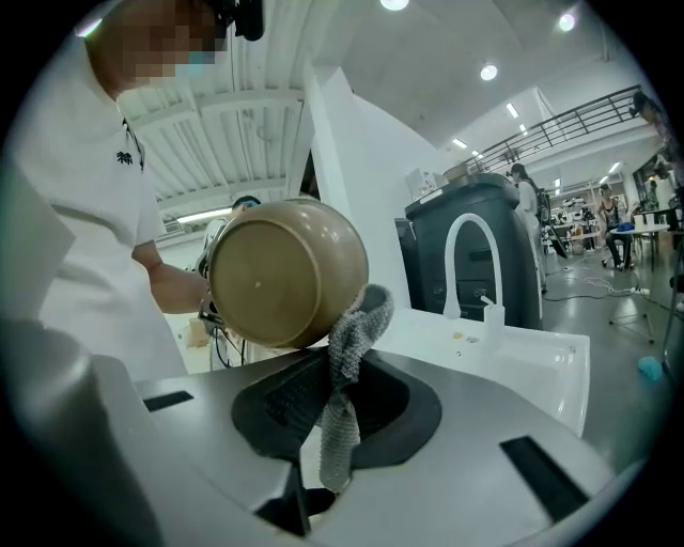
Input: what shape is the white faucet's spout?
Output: A curved, upside-down U
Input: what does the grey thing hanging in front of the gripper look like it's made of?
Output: It looks like it's made of a soft, textured knitted fabric.
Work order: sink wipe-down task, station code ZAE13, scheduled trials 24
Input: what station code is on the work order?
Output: The station code is ZAE13.
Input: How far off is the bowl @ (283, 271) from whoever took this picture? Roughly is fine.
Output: The bowl @ (283, 271) sits about 3 inches away.
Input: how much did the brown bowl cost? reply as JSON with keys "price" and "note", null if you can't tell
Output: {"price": null, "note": "can't tell the price from the photo"}
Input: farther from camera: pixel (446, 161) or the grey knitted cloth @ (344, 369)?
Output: Pixel (446, 161) sits farther back.
